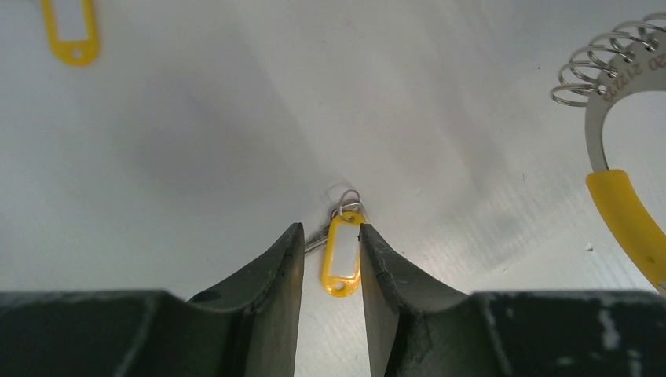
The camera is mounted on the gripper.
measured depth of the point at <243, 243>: 18.5 centimeters
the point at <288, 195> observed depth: 18.6 centimeters
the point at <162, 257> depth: 18.2 centimeters
